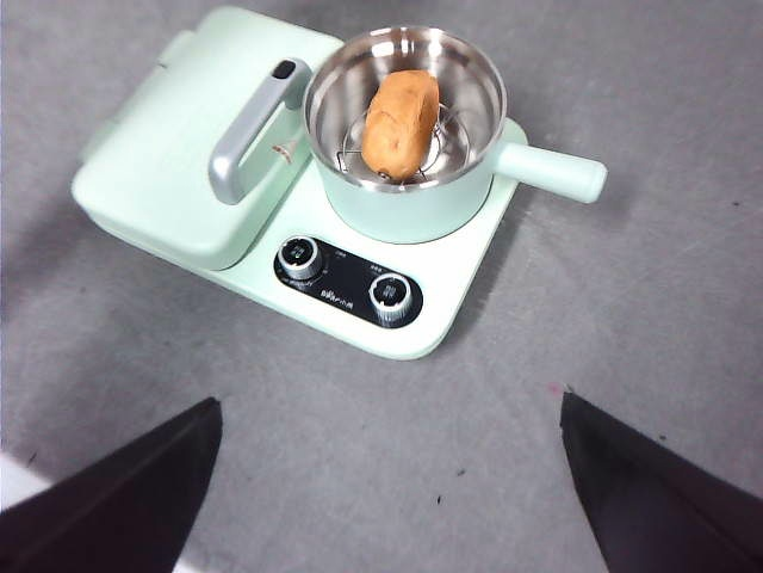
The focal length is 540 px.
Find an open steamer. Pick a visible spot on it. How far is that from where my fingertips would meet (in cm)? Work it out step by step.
Where the fingertips would meet: at (395, 414), depth ≈ 12.3 cm
Open steamer: at (405, 133), depth ≈ 40.7 cm
Forward = object depth − fingertip depth = 40.7 − 12.3 = 28.4 cm
Right of the fingertips ≈ 1.0 cm
Down from the fingertips ≈ -14.4 cm
Straight-line distance = √(forward² + right² + down²) = √(28.4² + 1.0² + (-14.4)²) = 31.9 cm
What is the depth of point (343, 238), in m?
0.465
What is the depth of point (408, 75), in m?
0.425
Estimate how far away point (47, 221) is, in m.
0.561
